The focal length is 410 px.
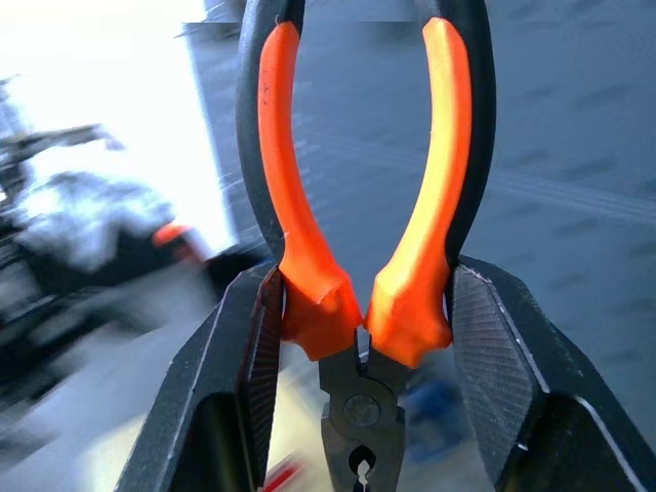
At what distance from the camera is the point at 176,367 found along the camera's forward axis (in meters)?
0.066

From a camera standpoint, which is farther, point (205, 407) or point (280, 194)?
point (280, 194)

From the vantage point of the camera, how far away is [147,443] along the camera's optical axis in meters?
0.057

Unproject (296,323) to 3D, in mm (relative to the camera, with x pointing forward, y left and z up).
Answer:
(88, 5, -17)

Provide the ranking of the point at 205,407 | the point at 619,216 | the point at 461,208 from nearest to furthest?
the point at 205,407 → the point at 461,208 → the point at 619,216

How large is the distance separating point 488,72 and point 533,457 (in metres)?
0.068

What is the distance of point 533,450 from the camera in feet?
0.200

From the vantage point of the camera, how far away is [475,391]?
0.076 metres

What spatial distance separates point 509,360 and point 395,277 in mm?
27

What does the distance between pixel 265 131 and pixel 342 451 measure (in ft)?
0.270

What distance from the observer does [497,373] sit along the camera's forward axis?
0.068 metres

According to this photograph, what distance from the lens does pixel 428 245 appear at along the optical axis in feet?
0.267

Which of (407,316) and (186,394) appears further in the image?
(407,316)

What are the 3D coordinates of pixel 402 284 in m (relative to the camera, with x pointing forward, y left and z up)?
(0.083, -0.017, -0.008)

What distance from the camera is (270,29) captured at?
76mm

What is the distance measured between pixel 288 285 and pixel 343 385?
0.031 m

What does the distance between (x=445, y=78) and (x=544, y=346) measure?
51mm

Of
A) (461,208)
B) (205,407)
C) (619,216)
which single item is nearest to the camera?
(205,407)

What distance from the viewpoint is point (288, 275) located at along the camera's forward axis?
0.280 ft

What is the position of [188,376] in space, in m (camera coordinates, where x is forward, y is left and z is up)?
(0.063, 0.021, -0.021)

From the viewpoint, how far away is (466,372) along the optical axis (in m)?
0.080
